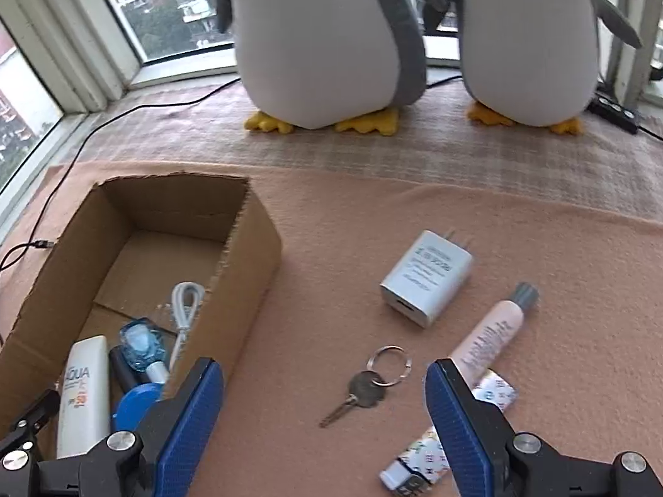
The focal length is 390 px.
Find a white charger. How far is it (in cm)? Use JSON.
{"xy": [427, 276], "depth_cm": 21.3}
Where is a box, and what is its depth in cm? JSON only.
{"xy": [137, 237], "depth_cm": 31.7}
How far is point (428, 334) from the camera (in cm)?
21.8
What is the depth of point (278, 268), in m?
0.269
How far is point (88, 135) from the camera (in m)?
0.465
